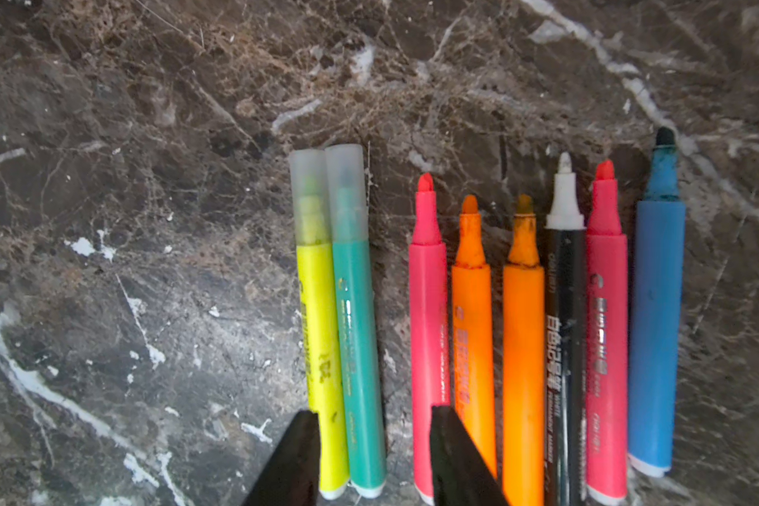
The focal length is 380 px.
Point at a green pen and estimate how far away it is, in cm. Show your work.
Location: (344, 157)
Opposite edges: (343, 145), (370, 498)
Size in pixels = √((370 - 343)² + (498 - 145)²) = 354 px
Real size ≈ 13.1 cm
Distance = focal length · real size / size in pixels = 380 · 13.1 / 354 = 14.1 cm
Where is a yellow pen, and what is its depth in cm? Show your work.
Location: (306, 160)
Opposite edges: (306, 150), (335, 498)
Size in pixels = √((335 - 306)² + (498 - 150)²) = 349 px
Real size ≈ 13.3 cm
Distance = focal length · real size / size in pixels = 380 · 13.3 / 349 = 14.5 cm
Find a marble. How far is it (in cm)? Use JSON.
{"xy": [102, 46], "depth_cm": 16.6}
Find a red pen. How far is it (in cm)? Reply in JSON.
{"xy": [608, 253], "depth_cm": 13.9}
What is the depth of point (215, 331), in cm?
16.8
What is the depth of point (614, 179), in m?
0.14
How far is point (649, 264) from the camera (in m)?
0.14
